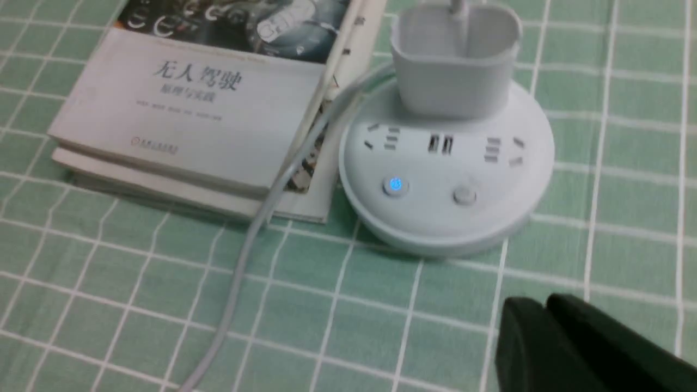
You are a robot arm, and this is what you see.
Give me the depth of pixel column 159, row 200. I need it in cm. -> 36.9 cm
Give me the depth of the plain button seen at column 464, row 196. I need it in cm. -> 29.6 cm
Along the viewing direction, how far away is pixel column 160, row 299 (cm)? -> 33.9 cm
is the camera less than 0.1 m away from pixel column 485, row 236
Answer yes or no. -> no
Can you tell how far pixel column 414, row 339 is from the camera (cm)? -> 29.9 cm
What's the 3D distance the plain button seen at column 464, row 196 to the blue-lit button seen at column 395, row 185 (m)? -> 0.043 m
